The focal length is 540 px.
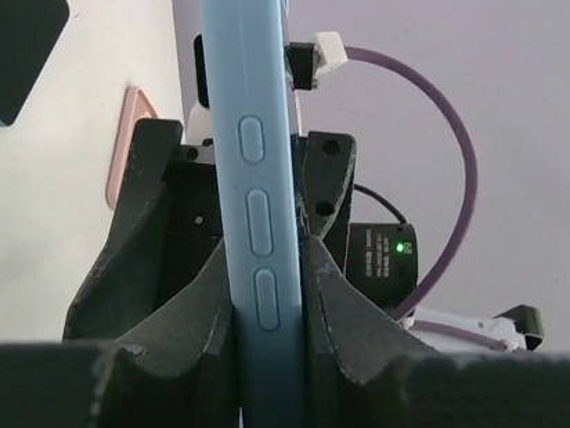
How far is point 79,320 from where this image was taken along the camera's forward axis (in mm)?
163

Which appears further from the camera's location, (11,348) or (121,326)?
(121,326)

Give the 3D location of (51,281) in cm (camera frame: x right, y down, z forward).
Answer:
(-19.6, 5.7, 45.6)

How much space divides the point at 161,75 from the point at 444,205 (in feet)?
1.521

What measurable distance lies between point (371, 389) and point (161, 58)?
28.34 inches

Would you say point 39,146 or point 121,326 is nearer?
point 121,326

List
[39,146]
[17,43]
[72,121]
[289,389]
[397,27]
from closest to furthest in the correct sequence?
[289,389], [17,43], [39,146], [72,121], [397,27]

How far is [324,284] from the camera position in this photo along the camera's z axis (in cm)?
10.5

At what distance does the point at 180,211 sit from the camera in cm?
25.2

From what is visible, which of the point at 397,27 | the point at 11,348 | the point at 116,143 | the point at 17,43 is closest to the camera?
the point at 11,348

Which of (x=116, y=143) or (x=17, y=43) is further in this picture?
(x=116, y=143)

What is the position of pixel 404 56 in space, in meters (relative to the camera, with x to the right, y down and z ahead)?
(0.176, -0.232, 0.787)

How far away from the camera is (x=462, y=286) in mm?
873

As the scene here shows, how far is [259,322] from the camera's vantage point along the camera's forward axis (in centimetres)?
9.4

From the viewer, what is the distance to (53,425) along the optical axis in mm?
32

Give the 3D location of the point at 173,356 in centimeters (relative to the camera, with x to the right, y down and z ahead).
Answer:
(-1.5, 1.8, 7.2)

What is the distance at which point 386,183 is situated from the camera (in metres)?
0.845

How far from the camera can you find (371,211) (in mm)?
862

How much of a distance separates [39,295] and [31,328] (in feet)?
0.087

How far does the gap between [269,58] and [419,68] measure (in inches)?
29.86

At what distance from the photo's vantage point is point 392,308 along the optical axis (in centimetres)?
31.1

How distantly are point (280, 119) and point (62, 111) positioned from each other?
0.442 m
